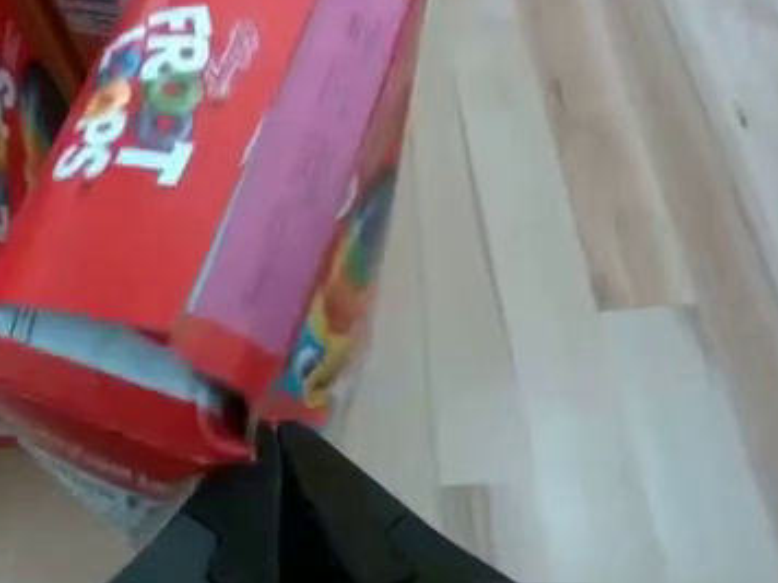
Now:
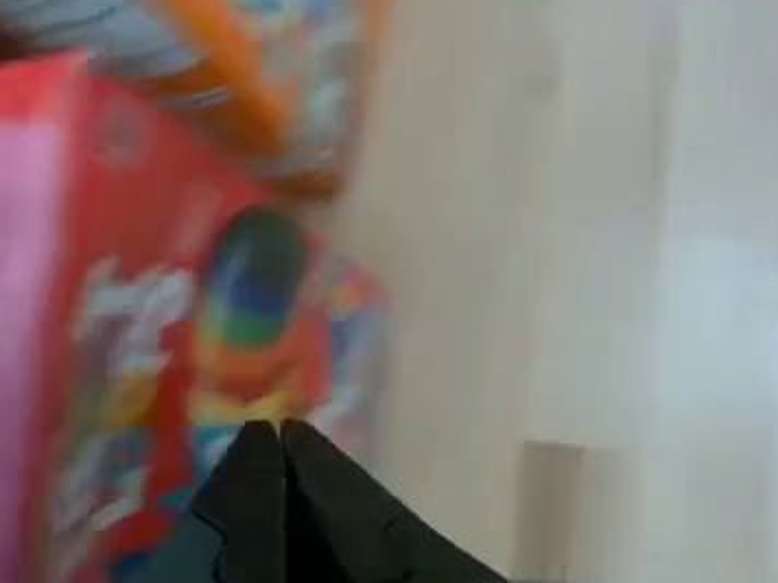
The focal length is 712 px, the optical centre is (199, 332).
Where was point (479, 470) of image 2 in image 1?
hidden
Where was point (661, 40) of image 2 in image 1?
[464, 164]
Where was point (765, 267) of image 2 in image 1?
[582, 315]
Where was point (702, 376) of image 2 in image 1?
[561, 404]
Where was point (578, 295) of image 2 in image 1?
[449, 353]
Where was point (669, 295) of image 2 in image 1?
[520, 345]
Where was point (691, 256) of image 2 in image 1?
[527, 313]
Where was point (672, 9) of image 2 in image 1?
[467, 144]
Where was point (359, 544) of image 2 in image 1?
on the gripper
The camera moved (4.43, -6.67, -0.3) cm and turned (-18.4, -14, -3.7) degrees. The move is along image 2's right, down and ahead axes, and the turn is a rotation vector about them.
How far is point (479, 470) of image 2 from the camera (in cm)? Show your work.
In image 1: hidden, so can't triangulate
Depth by eye ~ 29.7 cm
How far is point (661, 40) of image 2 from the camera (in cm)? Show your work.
In image 1: (464, 164)
Lens distortion: small
Without the rotation = (464, 164) rotated by (18.4, 14, 3.7) degrees = (775, -127)
Disparity in y = -127 - 40 = -167 px
Pixels from centre = -127 - 332 = -459 px
Depth = (focal length * move down - pixels from centre * move ahead) / disparity = (712 * (-6.67) - (-459) * (-0.3)) / (-167) = (-4749.04 - 137.7) / (-167) = -4886.74 / (-167) = 29.3 cm
